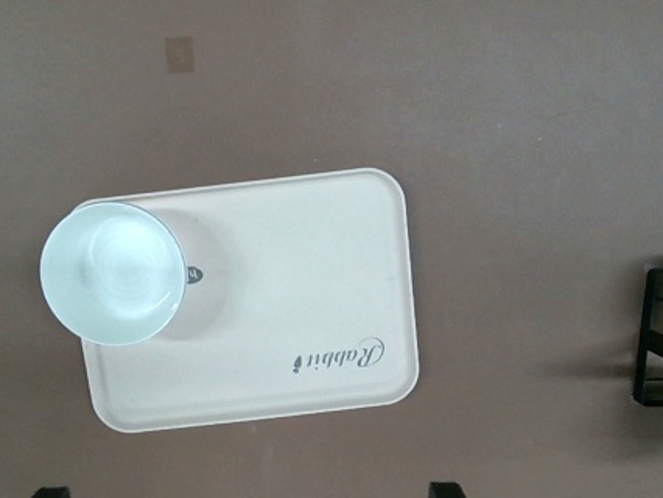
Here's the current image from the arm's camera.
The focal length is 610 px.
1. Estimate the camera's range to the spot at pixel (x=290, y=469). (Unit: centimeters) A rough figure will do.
Around 58 cm.
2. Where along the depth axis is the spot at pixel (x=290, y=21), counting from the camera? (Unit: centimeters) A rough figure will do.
53 cm from the camera.
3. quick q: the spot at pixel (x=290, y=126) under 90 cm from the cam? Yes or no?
Yes.
